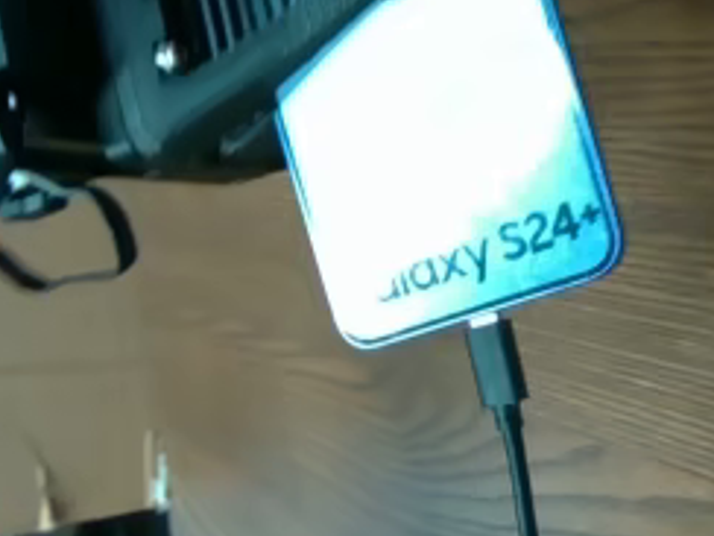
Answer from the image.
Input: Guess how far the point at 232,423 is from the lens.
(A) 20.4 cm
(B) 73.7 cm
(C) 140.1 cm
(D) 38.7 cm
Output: B
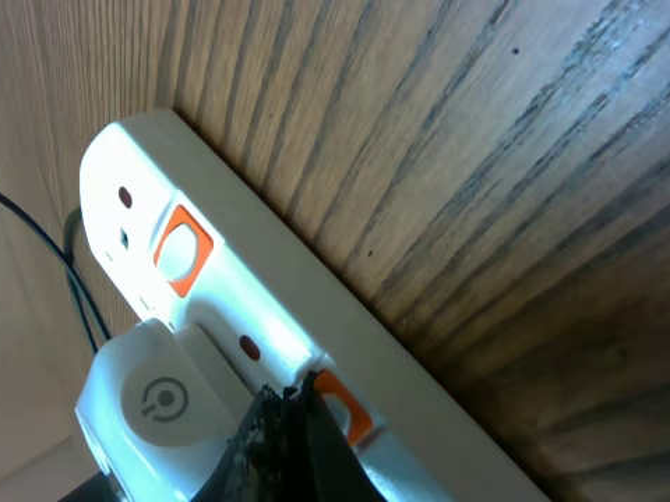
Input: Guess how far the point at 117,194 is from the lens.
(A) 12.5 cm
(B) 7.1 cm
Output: A
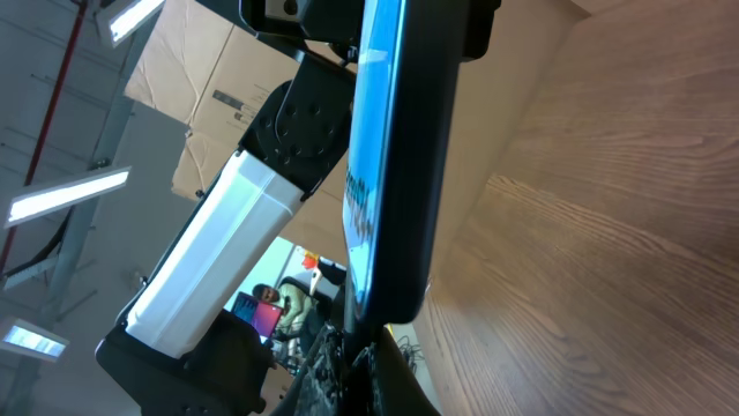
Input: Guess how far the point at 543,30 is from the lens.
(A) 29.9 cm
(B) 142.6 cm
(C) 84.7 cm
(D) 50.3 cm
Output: C
